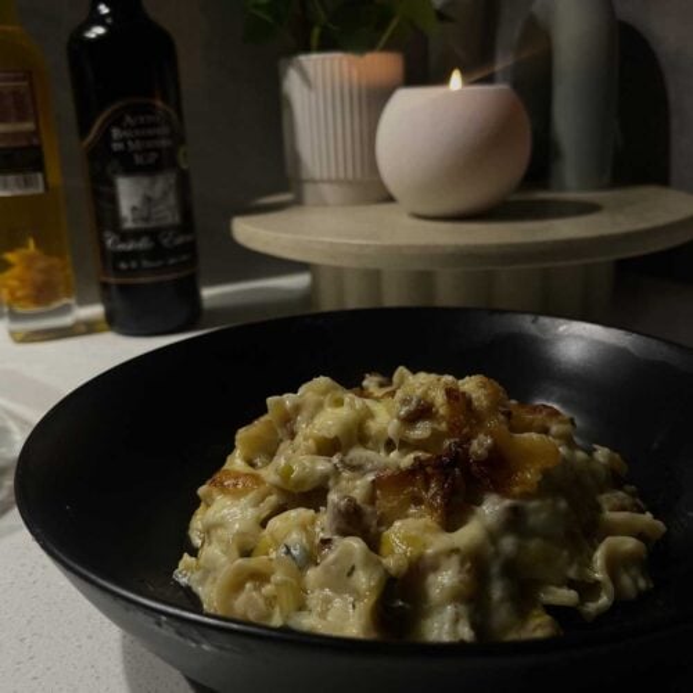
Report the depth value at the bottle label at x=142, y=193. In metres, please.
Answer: Estimated at 0.781 metres.
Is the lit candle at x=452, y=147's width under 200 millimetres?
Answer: yes
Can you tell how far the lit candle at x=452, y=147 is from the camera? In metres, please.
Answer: Approximately 0.770 metres.
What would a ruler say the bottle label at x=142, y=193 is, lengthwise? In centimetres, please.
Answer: It comes to about 10.9 centimetres.
